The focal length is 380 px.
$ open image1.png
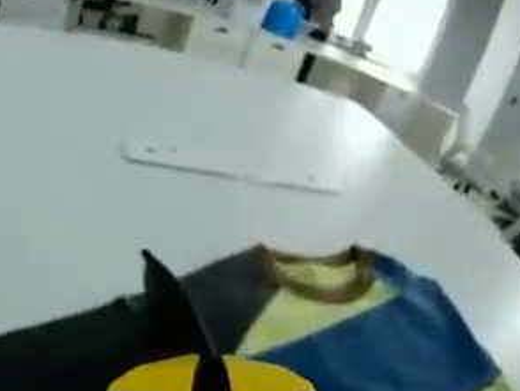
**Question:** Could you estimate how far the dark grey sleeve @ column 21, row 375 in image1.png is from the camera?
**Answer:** ~16.0 cm

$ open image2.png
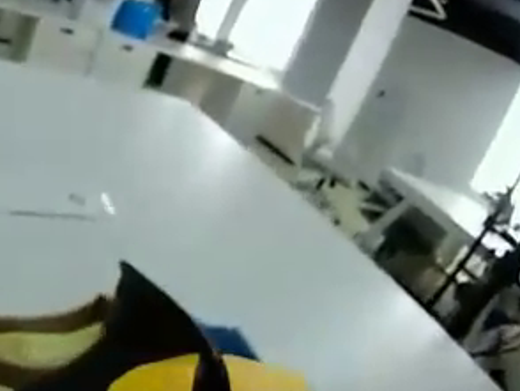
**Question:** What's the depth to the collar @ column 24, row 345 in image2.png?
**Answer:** ~19.9 cm

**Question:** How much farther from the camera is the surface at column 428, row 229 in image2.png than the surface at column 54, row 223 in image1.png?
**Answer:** 213.1 cm

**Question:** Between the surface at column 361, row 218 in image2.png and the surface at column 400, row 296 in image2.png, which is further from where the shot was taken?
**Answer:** the surface at column 361, row 218 in image2.png

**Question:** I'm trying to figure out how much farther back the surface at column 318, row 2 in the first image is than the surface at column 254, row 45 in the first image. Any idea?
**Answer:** ~144.9 cm

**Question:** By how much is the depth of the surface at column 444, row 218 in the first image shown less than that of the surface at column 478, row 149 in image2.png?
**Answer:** 324.5 cm

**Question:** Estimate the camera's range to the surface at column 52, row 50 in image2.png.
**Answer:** ~183.5 cm

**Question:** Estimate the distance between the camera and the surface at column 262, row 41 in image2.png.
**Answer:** ~512.0 cm

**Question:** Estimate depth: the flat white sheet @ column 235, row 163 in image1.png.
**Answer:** ~48.8 cm

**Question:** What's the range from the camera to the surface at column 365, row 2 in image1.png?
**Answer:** ~534.9 cm

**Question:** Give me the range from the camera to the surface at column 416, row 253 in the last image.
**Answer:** ~247.1 cm

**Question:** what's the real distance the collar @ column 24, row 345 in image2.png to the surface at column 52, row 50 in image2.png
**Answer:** ~216.2 cm

